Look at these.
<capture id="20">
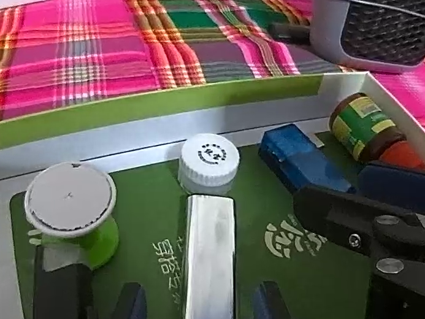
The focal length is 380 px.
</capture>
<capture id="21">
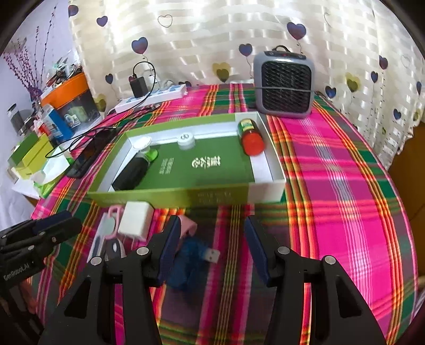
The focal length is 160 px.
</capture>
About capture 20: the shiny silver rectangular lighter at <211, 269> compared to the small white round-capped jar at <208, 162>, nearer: shiny silver rectangular lighter
